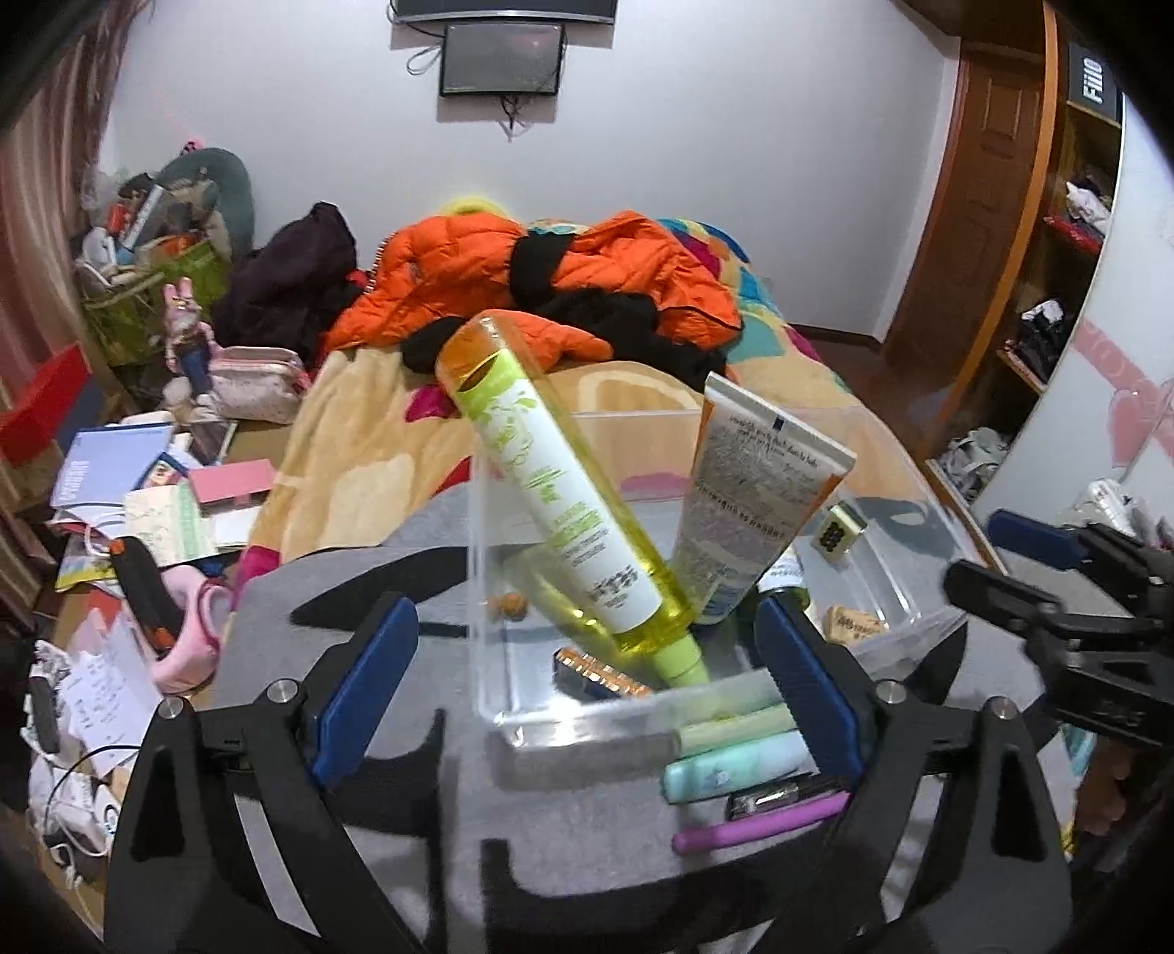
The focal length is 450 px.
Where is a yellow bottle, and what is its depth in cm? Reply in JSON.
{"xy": [486, 365], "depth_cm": 20.3}
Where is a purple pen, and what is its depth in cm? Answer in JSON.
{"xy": [784, 820], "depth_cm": 14.6}
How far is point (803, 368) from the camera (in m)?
0.709
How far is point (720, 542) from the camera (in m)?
0.177
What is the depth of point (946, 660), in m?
0.212
